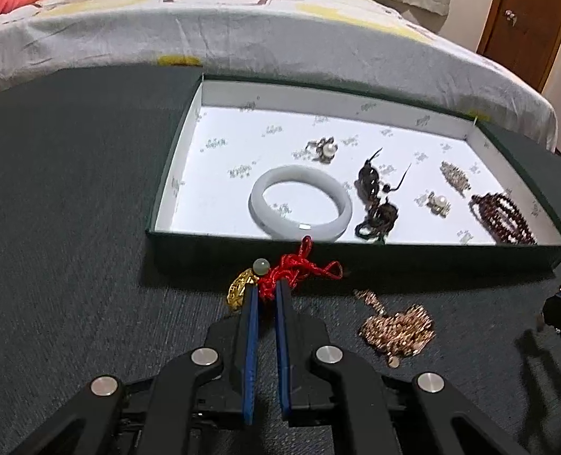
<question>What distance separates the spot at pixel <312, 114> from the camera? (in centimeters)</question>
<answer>roughly 32.5cm</answer>
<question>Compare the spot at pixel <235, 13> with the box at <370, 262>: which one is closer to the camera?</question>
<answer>the box at <370, 262></answer>
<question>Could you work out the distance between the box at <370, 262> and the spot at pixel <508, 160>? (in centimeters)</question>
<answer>roughly 24.9cm</answer>
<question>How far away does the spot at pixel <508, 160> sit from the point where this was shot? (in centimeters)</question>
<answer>roughly 28.7cm</answer>
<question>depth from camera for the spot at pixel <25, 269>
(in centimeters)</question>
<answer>roughly 15.3cm</answer>
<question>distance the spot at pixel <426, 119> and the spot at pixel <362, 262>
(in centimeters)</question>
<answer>roughly 25.3cm</answer>
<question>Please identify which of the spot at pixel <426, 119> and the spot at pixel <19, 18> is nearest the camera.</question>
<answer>the spot at pixel <426, 119></answer>
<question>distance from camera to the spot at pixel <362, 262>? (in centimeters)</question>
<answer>roughly 17.1cm</answer>
